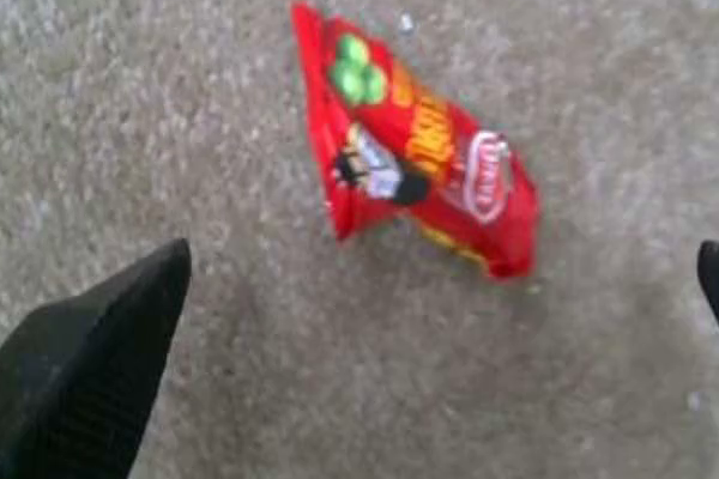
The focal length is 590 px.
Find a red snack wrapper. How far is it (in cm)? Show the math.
Location: (399, 147)
Opposite edges: (308, 98), (527, 271)
Span in pixels = sqrt((527 - 308)^2 + (271 - 98)^2) = 279 px
True span ≈ 6.7 cm
Distance from the camera = focal length * true span / span in pixels = 590 * 6.7 / 279 = 14.2 cm
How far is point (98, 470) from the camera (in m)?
0.087
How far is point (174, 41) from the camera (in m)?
0.146
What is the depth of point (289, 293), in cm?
15.3
